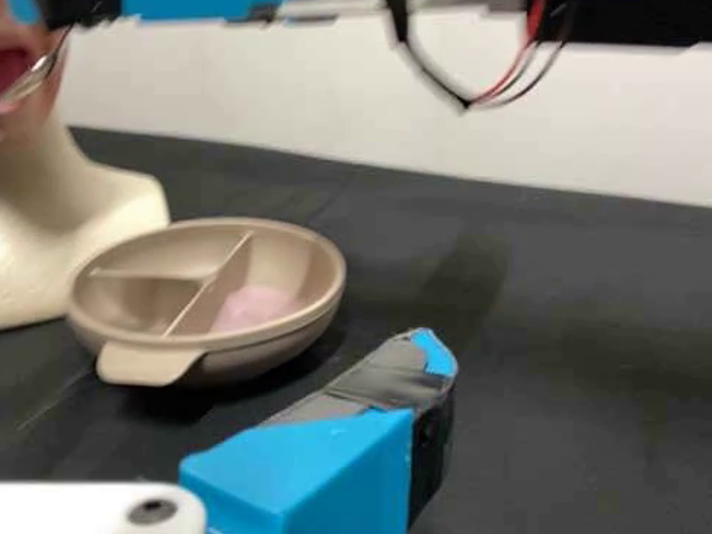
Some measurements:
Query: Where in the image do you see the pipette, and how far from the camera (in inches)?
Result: There isn't a pipette in this view.
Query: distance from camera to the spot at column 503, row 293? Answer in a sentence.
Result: In camera coordinates, the spot at column 503, row 293 has a depth of 18.4 inches.
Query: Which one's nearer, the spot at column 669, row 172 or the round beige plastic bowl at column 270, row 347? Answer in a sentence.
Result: Between the spot at column 669, row 172 and the round beige plastic bowl at column 270, row 347, the one that comes first in depth is the round beige plastic bowl at column 270, row 347.
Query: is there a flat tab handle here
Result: yes
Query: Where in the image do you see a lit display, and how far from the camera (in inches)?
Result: I can't spot any lit display.
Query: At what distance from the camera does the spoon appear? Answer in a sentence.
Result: The estimated depth of the spoon from the camera is 14.4 inches.
